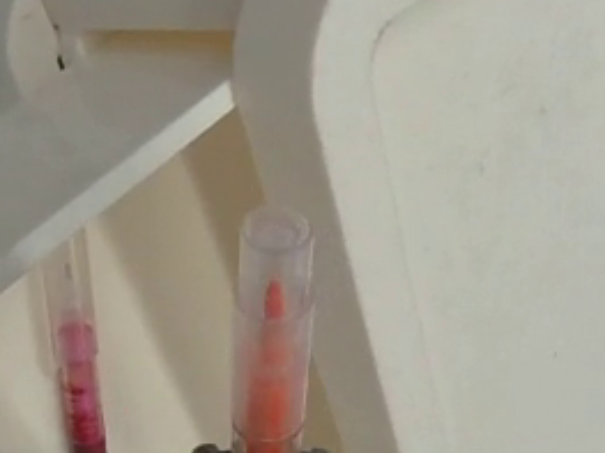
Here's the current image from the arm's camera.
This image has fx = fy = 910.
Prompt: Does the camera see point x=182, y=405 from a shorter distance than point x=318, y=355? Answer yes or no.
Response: no

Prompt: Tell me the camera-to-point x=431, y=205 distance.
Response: roughly 0.223m

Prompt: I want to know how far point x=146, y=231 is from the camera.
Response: roughly 0.249m

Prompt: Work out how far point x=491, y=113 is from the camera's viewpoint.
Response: roughly 0.237m

